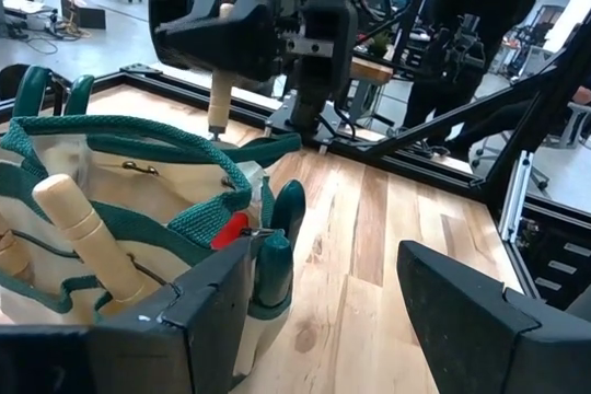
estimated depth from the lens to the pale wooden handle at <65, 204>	13.4 cm
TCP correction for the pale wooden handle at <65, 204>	Left: 9.7 cm and up: 0.8 cm
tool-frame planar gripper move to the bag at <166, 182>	Left: 7.3 cm and up: 0.3 cm
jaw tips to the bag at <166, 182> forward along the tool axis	7.3 cm
